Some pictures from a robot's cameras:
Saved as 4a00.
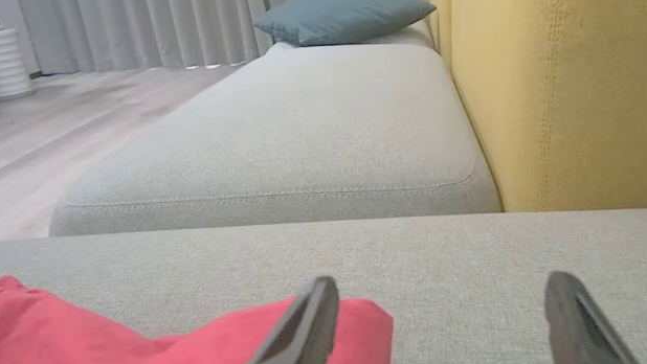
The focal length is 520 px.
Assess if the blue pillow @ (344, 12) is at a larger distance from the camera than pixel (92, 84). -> no
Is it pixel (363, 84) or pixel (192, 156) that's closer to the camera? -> pixel (192, 156)
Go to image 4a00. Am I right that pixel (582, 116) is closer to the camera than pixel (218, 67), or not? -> yes
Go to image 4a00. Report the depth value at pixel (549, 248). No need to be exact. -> approx. 34 cm
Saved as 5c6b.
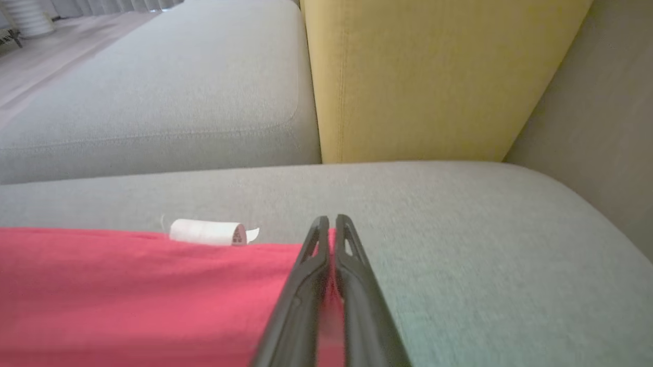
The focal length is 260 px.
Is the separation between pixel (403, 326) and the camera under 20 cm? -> yes
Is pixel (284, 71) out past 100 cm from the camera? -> no
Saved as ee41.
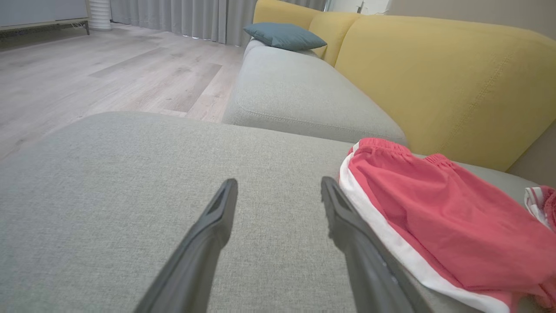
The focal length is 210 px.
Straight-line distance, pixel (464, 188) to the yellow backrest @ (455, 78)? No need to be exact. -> approx. 46 cm
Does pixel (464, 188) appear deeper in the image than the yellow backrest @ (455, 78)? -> no
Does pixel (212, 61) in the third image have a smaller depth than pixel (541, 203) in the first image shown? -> no
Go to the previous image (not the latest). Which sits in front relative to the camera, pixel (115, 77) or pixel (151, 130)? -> pixel (151, 130)
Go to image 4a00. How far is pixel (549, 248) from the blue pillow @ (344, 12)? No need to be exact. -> approx. 149 cm
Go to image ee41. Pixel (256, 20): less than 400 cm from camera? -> yes
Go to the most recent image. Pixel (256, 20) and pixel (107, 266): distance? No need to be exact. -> approx. 289 cm
